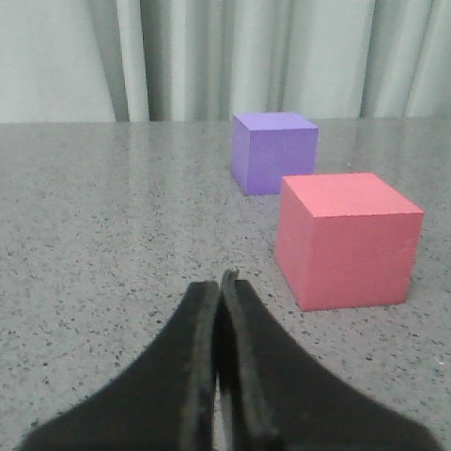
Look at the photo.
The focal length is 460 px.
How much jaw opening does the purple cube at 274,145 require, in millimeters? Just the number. 78
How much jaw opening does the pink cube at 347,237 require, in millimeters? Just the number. 83
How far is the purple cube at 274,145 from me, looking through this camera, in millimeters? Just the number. 384
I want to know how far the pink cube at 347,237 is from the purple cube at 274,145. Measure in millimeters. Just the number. 162
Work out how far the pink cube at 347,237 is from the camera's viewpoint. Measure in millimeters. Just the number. 237
